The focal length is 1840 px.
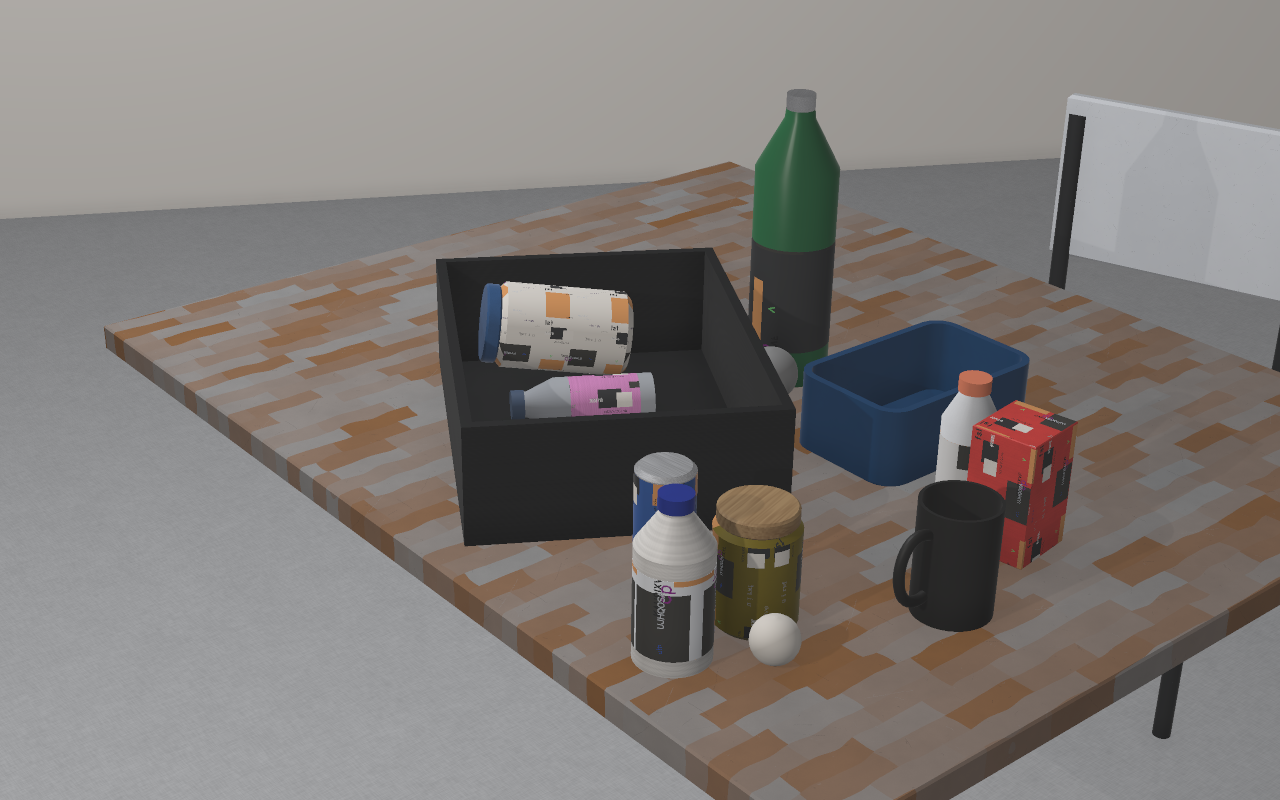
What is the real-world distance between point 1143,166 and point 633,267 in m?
1.248

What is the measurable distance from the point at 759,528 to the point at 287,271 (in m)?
3.157

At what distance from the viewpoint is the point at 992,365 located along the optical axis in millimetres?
1897

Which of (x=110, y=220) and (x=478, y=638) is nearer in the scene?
(x=478, y=638)

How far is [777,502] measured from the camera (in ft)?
4.969

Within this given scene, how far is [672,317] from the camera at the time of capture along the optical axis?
2.026 m

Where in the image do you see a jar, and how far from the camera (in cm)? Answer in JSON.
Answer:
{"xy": [555, 328], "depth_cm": 183.2}

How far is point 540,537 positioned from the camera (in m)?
1.671

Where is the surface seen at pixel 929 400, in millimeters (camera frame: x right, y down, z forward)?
(277, 0, 1766)

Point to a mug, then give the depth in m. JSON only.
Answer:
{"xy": [953, 556], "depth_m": 1.519}

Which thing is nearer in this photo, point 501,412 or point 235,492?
point 501,412

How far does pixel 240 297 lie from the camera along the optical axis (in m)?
2.168

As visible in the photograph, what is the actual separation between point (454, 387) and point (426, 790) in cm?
115.9

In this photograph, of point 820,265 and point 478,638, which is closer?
point 820,265

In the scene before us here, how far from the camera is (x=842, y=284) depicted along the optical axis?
2234mm

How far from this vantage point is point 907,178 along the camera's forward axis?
5.151m

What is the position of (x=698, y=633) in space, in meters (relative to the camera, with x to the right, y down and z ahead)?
(0.047, 0.186, 1.471)

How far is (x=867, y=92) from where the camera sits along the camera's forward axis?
5117 millimetres

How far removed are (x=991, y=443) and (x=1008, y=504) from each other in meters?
0.057
